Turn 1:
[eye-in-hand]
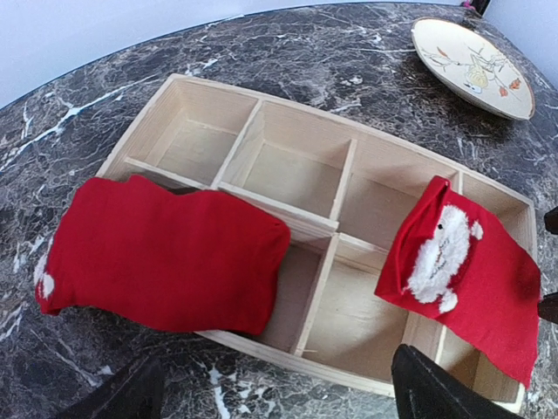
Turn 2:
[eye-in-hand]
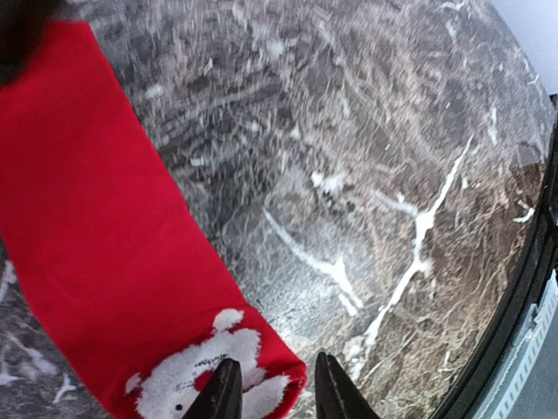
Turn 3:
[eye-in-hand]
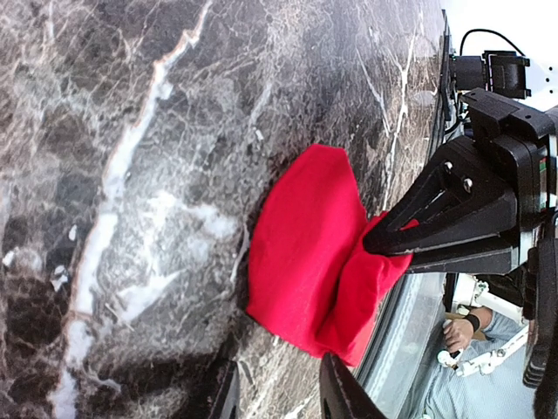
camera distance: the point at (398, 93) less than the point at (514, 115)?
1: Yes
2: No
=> 2
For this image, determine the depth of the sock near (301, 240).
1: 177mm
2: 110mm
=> 2
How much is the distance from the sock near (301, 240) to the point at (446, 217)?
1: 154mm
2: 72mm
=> 2
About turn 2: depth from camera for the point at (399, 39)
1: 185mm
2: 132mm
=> 1
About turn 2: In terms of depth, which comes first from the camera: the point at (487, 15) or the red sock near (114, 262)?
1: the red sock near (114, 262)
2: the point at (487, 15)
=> 1
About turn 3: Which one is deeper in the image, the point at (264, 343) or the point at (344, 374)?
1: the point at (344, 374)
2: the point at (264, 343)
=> 2
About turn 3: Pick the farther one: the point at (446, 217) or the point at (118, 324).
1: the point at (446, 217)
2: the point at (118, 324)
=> 1
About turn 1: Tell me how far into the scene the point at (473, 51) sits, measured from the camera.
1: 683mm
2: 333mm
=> 2
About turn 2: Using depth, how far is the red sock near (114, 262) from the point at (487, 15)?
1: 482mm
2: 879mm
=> 1
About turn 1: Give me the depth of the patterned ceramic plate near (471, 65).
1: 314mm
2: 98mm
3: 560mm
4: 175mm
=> 1
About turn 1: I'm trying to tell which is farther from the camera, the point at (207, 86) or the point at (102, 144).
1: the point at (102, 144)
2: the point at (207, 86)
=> 1
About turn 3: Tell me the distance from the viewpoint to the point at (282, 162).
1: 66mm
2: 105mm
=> 2
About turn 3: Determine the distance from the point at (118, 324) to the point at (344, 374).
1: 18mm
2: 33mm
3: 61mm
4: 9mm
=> 3
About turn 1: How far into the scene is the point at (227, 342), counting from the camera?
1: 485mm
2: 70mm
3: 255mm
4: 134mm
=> 4
